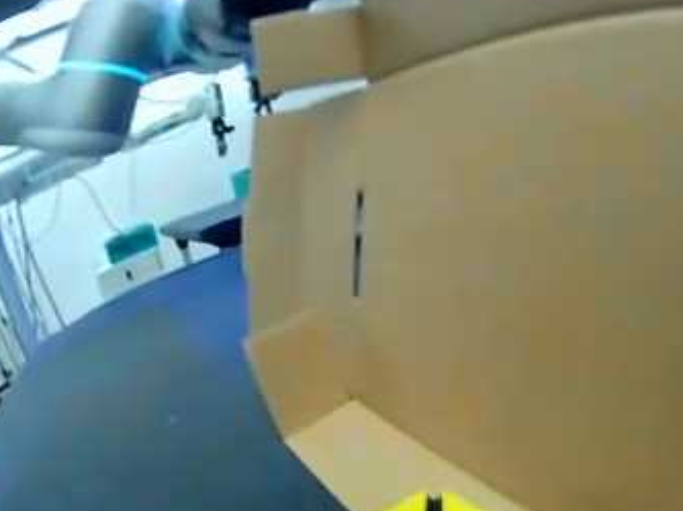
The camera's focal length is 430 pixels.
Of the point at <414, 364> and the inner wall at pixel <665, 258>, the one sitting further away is the point at <414, 364>.
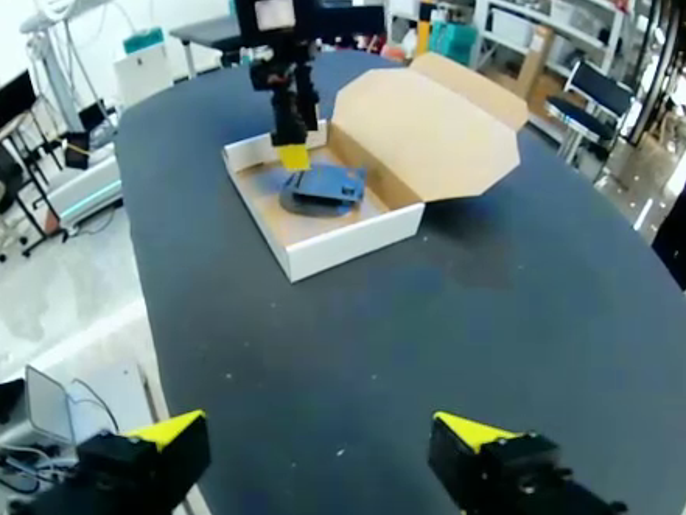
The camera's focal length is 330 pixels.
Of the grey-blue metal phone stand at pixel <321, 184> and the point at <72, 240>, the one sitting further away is the point at <72, 240>.
